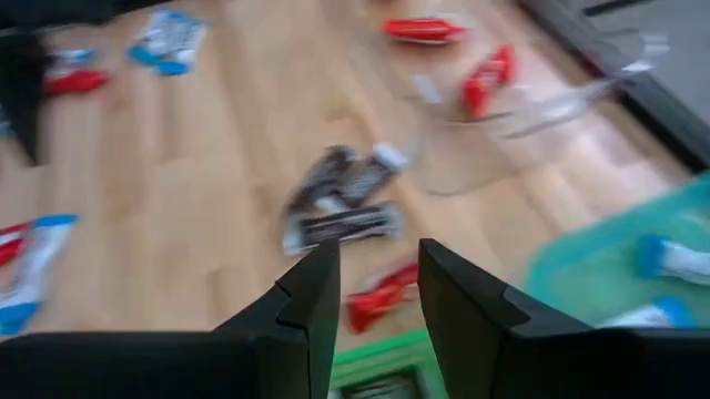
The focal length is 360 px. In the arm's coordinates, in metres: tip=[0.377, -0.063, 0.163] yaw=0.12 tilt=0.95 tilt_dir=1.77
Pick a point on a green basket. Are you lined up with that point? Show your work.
Green basket: pixel (403, 353)
Where the gripper would land, going straight down: (394, 340)
Error right in the picture ≈ 0.005 m
Error up in the picture ≈ -0.004 m
Picture right, in the arm's axes = (cos(yaw), sin(yaw)) = (cos(0.12), sin(0.12)) = (0.993, 0.120)
Picture up, in the arm's axes = (-sin(yaw), cos(yaw)) = (-0.120, 0.993)
Move = error right × picture right + error up × picture up = 0.005 × (0.993, 0.120) + (-0.004) × (-0.120, 0.993) = (0.005, -0.003) m
Goal = tip + move = (0.377, -0.063) + (0.005, -0.003) = (0.382, -0.066) m
Distance to move = √(0.005² + (-0.003)²) = 0.006 m
Lined up (within 0.02 m)? 0.006 < 0.02, so yes
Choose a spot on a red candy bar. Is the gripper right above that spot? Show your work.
Red candy bar: pixel (494, 73)
Where the gripper would land, going straight down: (394, 340)
Error right in the picture ≈ 0.108 m
Error up in the picture ≈ 0.242 m
Picture right, in the arm's axes = (cos(yaw), sin(yaw)) = (cos(0.12), sin(0.12)) = (0.993, 0.120)
Picture up, in the arm's axes = (-sin(yaw), cos(yaw)) = (-0.120, 0.993)
Move = error right × picture right + error up × picture up = 0.108 × (0.993, 0.120) + 0.242 × (-0.120, 0.993) = (0.078, 0.253) m
Goal = tip + move = (0.377, -0.063) + (0.078, 0.253) = (0.455, 0.190) m
Distance to move = √(0.078² + 0.253²) = 0.265 m
Lined up (within 0.02 m)? 0.265 ≥ 0.02, so no
